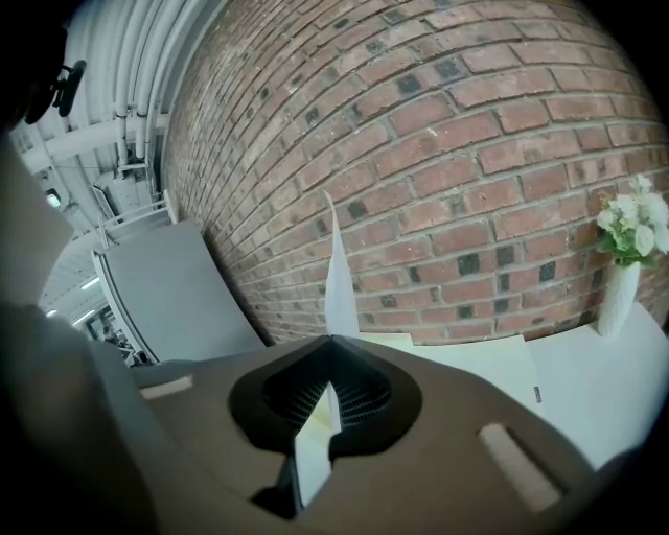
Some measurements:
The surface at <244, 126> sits 371 millimetres from the camera.
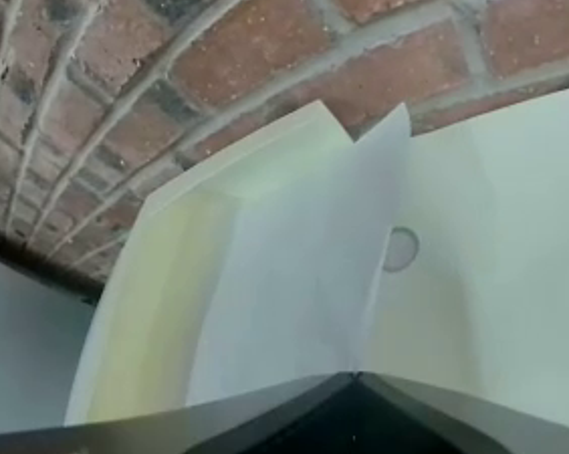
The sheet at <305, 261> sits 205 millimetres from the camera.
